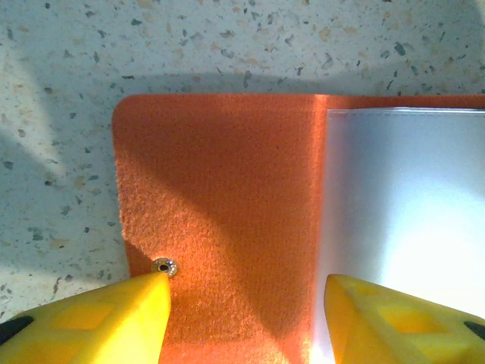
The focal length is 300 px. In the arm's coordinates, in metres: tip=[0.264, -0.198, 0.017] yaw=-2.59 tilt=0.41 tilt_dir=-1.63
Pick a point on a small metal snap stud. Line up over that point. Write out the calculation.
Small metal snap stud: pixel (163, 266)
Going straight down, the gripper lands at: (246, 289)
Error right in the picture ≈ -0.025 m
Error up in the picture ≈ 0.009 m
Picture right, in the arm's axes = (cos(yaw), sin(yaw)) = (cos(-2.59), sin(-2.59)) = (-0.852, -0.524)
Picture up, in the arm's axes = (-sin(yaw), cos(yaw)) = (0.524, -0.852)
Move = error right × picture right + error up × picture up = -0.025 × (-0.852, -0.524) + 0.009 × (0.524, -0.852) = (0.026, 0.005) m
New position = tip + move = (0.264, -0.198) + (0.026, 0.005) = (0.290, -0.193) m
Distance to move = √(0.026² + 0.005²) = 0.026 m
Lined up already (within 0.02 m)? 0.026 ≥ 0.02, so no
